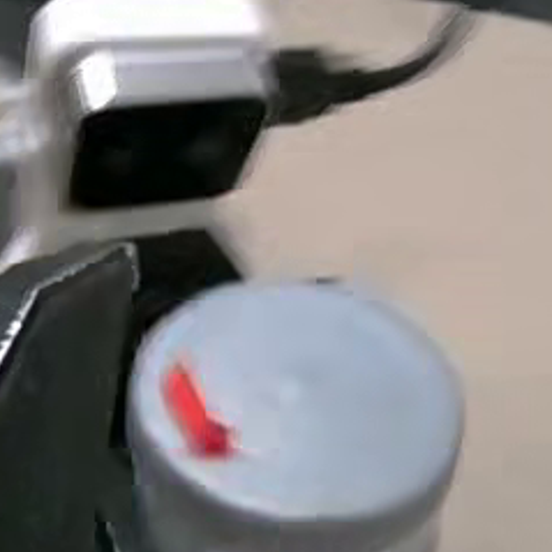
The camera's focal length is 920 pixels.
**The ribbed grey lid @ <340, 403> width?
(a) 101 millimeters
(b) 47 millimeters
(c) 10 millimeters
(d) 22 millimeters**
b

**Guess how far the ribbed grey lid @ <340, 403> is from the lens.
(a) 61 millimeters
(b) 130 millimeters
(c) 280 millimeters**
b

